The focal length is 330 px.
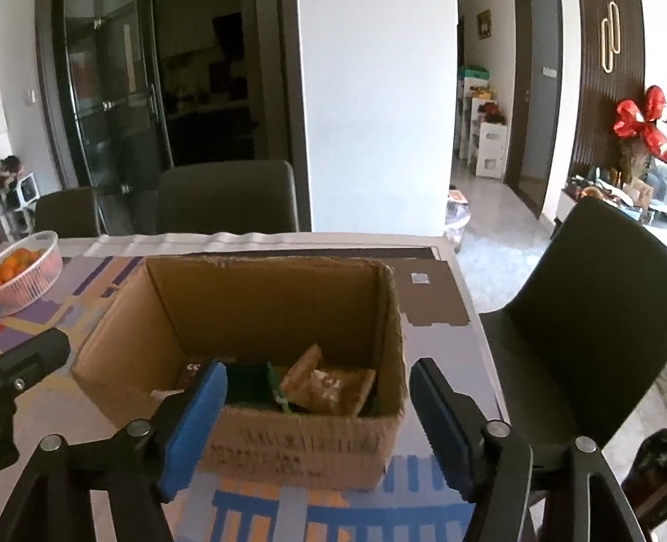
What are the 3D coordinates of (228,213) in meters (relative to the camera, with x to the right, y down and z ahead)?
(-0.245, -0.136, 0.736)

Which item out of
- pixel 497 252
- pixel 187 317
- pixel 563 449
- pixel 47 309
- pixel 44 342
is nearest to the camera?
pixel 563 449

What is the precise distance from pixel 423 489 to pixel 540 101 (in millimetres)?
3456

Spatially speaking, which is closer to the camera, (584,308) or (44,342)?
(44,342)

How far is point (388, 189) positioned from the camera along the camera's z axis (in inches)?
52.80

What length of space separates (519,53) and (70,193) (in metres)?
3.569

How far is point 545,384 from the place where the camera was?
56.3 centimetres

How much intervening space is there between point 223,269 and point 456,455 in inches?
9.97

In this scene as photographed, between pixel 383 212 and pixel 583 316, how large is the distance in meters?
1.006

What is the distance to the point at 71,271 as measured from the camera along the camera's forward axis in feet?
1.818

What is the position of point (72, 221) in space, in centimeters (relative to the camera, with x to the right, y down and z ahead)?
(-74.4, -14.6, 71.6)

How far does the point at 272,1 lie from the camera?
1.028 meters

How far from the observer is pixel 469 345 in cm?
38.6

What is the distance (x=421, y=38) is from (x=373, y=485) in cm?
131.4

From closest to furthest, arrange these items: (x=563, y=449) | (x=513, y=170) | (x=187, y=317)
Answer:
(x=563, y=449) → (x=187, y=317) → (x=513, y=170)

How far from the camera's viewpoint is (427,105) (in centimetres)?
112.4

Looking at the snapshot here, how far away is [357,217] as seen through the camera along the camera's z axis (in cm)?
143.0

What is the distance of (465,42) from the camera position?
11.538 ft

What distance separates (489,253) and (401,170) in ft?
3.309

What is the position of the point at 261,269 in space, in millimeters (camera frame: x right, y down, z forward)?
(-62, -1, 280)

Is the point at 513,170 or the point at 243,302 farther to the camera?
the point at 513,170

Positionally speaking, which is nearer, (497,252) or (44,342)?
(44,342)

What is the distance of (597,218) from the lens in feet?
1.619
